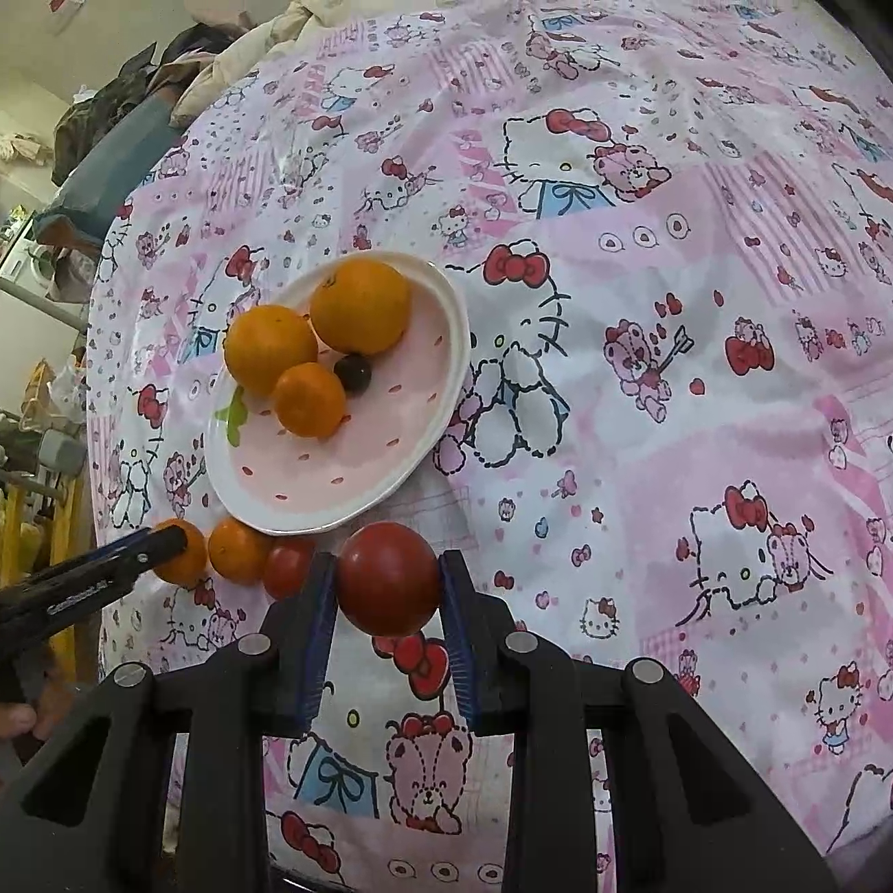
> Robot gripper fingers open to 50 millimeters: is the larger red tomato at pixel (389, 578) too wide to fit between them? Return a boolean.
false
> With respect to the larger red tomato at pixel (389, 578), where is the dark grape in depth from the camera: farther or closer?
farther
> With the larger red tomato at pixel (389, 578) as the fixed target, is the dark grape moved down or up in the image?
down
